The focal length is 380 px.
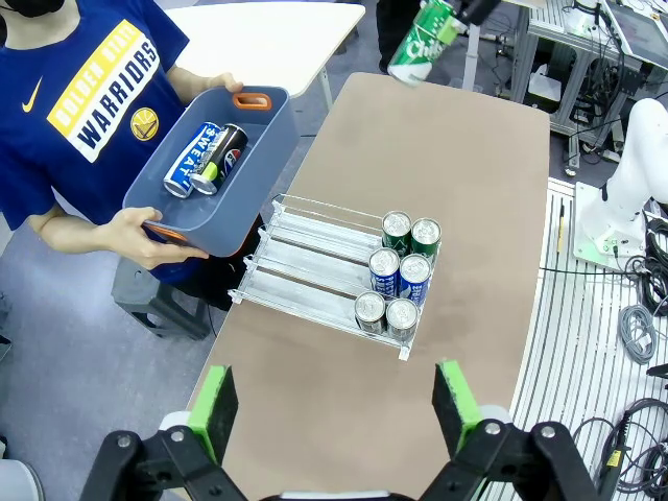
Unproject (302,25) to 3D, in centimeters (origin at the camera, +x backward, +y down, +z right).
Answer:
(-123.1, -85.5, -12.6)

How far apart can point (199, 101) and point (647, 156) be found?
0.862 m

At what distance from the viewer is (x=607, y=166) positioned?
1760 mm

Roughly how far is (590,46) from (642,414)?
1521mm

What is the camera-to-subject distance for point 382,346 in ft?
2.293

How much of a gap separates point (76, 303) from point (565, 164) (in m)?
2.954

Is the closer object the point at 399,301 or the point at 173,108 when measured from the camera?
the point at 399,301

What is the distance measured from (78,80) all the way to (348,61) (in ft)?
7.512

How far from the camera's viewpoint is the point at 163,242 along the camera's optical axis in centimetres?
56.1

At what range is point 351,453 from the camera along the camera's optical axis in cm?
62.0

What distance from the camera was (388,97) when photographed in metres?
0.977

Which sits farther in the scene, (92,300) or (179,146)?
(92,300)

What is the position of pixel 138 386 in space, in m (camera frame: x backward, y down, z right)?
(-1.623, 0.665, -0.987)

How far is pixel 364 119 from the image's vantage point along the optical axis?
0.952m

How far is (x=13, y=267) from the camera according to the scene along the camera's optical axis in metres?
2.118

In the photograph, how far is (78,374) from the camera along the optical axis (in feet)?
5.507

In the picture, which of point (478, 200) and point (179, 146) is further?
point (478, 200)

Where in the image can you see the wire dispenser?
[313,251]
